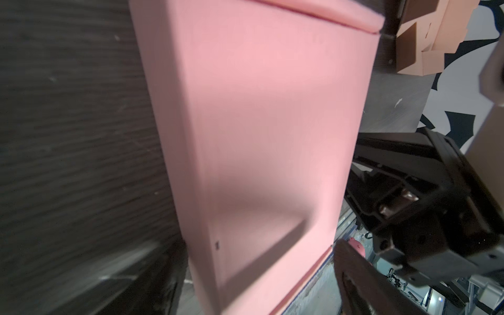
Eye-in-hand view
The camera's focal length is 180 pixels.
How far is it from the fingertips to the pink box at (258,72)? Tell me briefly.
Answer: The pink box is 8 centimetres away.
